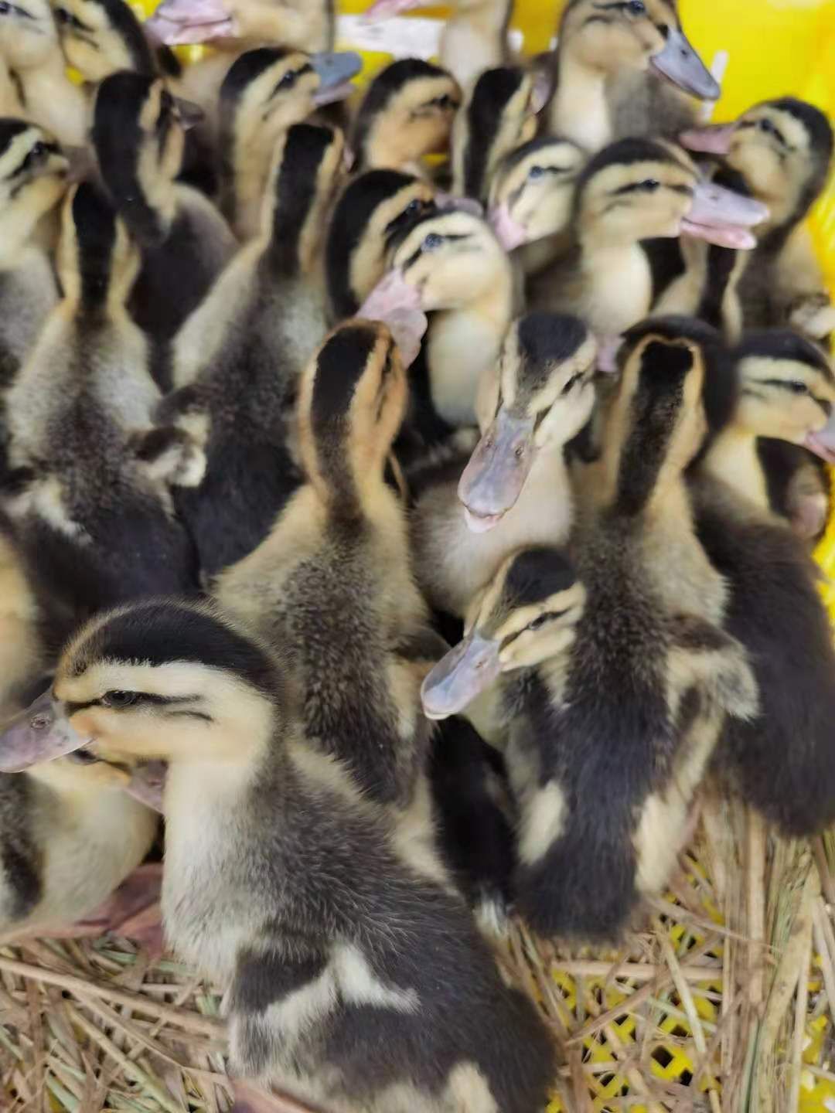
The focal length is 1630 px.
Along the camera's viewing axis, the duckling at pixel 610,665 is 425 mm out.
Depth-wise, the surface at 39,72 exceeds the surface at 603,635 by 122 mm.
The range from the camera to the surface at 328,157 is 494 mm.
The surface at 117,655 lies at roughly 381 mm from the camera.
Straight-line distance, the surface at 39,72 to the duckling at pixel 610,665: 290 mm.
